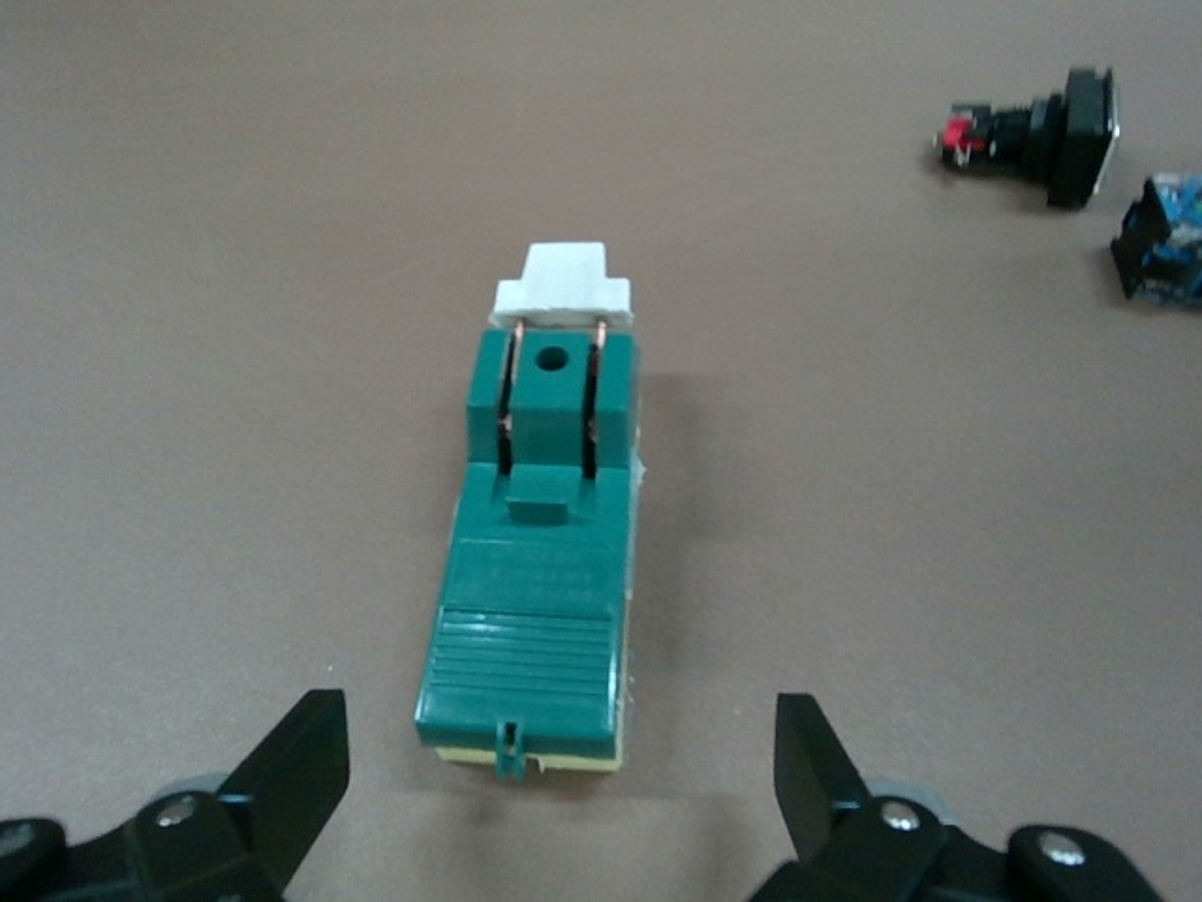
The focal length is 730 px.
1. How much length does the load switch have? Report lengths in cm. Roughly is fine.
approximately 14 cm
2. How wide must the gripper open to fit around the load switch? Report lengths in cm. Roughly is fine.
approximately 4 cm
